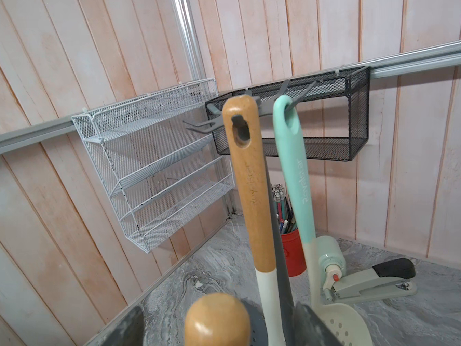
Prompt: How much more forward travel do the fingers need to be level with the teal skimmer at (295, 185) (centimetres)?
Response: 8.5

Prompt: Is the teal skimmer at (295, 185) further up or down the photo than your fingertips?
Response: up

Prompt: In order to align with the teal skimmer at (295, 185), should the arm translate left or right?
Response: right

